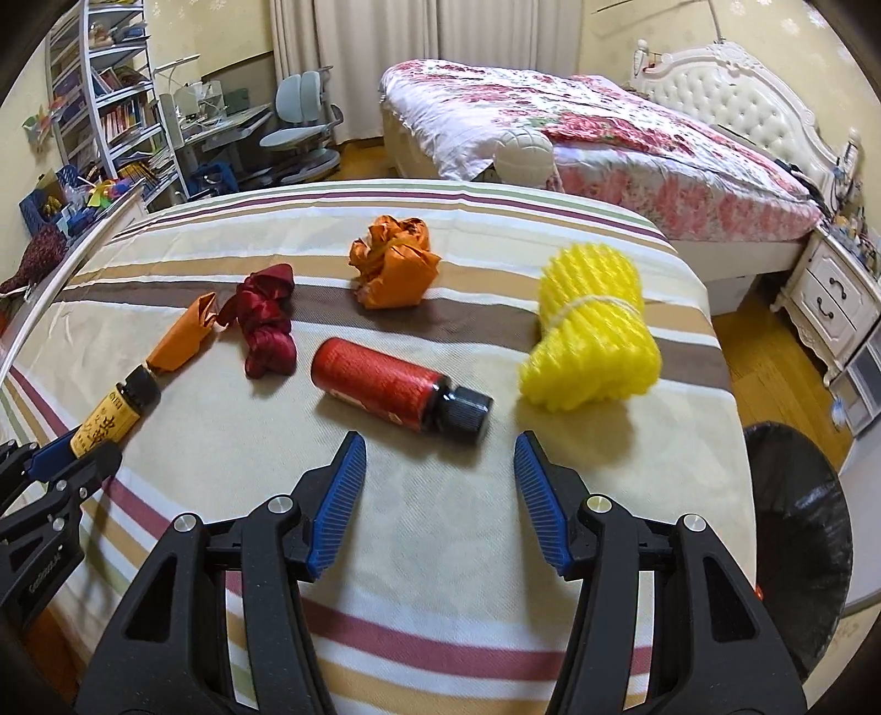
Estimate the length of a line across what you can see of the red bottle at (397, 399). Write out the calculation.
Physical size ≈ 2.3 cm
Opposite edges: (390, 421), (410, 363)
Size in pixels = √((410 − 390)² + (421 − 363)²) = 61 px
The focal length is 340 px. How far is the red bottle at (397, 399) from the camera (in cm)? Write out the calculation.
Depth = focal length × physical size ÷ size in pixels = 340 × 2.3 ÷ 61 = 12.8 cm
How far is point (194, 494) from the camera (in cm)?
10.8
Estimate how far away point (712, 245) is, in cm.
69.4
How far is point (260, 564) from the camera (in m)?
0.053
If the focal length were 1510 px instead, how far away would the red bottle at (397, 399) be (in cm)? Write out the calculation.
Depth = focal length × physical size ÷ size in pixels = 1510 × 2.3 ÷ 61 = 56.9 cm
